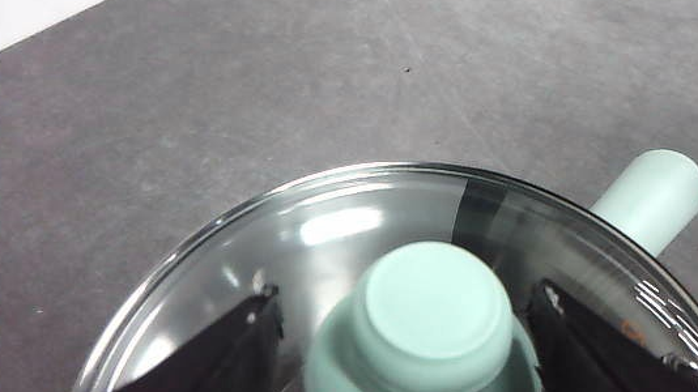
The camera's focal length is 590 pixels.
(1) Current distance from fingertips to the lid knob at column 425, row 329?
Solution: 1.9 centimeters
